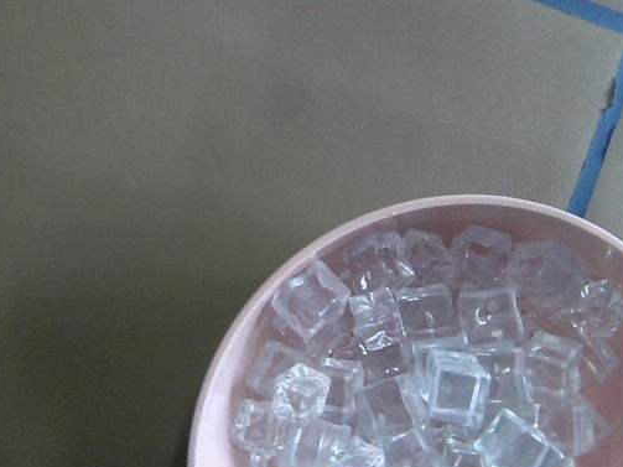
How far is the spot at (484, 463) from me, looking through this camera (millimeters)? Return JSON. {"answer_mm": 249}
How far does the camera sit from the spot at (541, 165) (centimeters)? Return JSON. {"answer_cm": 30.7}
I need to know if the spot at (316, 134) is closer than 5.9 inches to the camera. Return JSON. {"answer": false}
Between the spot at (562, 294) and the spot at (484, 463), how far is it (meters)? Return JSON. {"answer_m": 0.080}
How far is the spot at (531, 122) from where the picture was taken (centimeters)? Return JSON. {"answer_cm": 30.5}
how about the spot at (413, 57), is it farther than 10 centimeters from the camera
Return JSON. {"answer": true}
